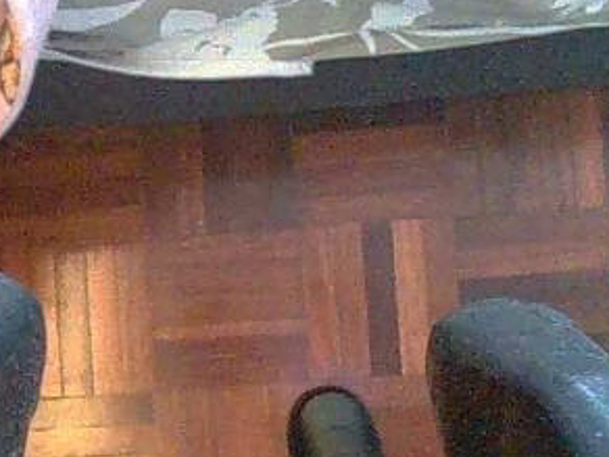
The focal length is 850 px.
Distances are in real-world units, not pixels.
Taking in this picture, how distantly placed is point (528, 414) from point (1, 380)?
0.050m

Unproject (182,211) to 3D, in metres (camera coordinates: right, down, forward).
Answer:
(-0.103, -0.014, 0.695)

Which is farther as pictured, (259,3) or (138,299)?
(138,299)

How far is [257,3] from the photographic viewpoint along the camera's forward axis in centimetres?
43.4

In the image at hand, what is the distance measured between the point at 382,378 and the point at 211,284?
161mm

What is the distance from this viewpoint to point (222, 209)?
69.9 centimetres

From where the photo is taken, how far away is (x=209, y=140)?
27.50 inches

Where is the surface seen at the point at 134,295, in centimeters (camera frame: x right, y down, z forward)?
(-14.3, 5.6, 68.8)

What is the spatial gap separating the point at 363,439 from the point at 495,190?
23.1 centimetres

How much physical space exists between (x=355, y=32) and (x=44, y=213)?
0.327 m

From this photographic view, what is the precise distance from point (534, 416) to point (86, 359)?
0.642 metres

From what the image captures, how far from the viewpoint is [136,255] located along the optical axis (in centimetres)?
69.0

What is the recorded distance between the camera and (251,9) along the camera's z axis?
441mm

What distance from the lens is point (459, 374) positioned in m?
0.098

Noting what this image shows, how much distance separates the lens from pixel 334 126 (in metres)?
0.711

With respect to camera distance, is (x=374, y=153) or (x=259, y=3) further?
(x=374, y=153)

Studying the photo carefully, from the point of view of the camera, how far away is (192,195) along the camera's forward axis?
69.6 centimetres

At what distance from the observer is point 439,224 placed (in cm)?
71.5

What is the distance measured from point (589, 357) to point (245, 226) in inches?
24.44

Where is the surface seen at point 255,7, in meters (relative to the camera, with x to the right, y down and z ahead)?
(-0.027, -0.114, 0.439)
